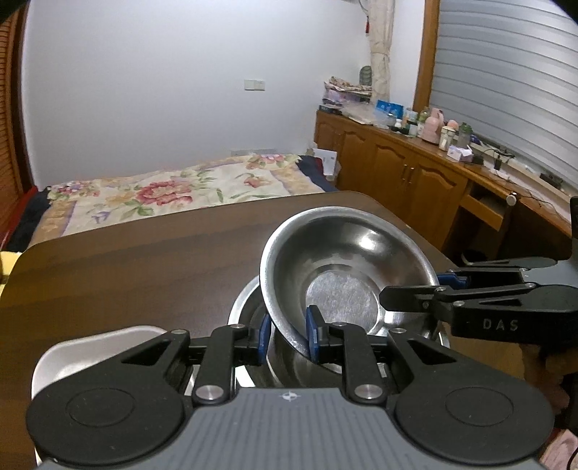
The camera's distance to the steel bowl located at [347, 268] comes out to 214 mm.
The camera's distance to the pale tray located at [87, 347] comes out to 174 mm.
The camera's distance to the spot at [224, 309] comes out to 270 mm.
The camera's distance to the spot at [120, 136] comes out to 1608 mm.
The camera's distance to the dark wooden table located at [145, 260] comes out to 314 mm.
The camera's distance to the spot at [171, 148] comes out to 1863 mm.
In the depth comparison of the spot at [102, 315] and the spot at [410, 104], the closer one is the spot at [102, 315].
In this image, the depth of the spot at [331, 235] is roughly 211 mm.
